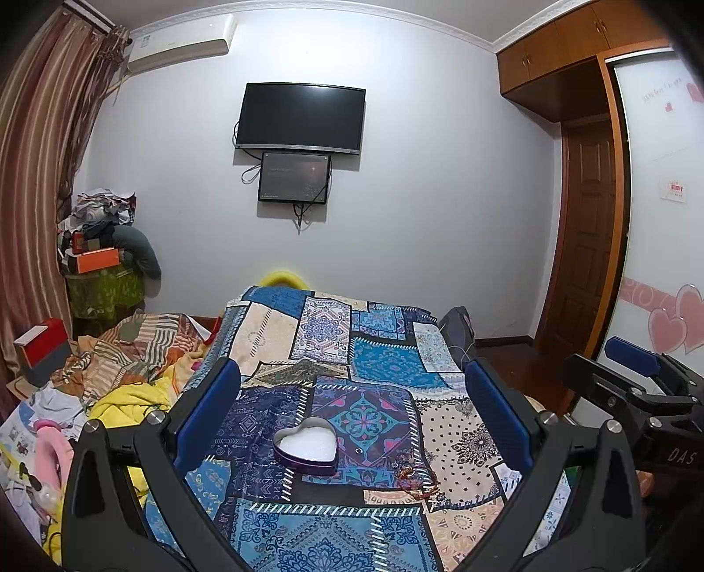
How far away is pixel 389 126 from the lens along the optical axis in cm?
144.7

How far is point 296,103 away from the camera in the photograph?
50.11 inches

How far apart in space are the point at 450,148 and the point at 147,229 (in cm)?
206.1

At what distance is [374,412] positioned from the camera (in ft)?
1.450

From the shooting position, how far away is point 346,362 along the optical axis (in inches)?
28.82

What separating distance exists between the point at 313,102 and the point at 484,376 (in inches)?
64.05

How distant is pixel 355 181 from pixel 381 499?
1.526m

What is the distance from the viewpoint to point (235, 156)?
1.366 m

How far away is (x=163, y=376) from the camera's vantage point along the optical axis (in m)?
0.577

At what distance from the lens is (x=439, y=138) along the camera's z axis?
1.503 m

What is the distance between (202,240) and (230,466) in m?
1.470

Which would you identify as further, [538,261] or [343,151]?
[538,261]

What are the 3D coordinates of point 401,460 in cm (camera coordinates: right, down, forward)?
(7.6, 27.9, 35.6)

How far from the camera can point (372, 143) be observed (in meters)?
1.465

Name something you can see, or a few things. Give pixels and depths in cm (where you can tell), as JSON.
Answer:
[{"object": "small ring", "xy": [358, 452]}, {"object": "heart-shaped tin", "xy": [306, 448], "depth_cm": 33.5}, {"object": "patchwork bedspread", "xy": [463, 440], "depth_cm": 40.0}]

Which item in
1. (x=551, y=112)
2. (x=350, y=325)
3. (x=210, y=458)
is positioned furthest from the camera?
(x=551, y=112)

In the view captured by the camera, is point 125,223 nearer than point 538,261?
Yes

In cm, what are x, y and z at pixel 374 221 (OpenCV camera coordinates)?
(12.7, -37.1, 159.5)
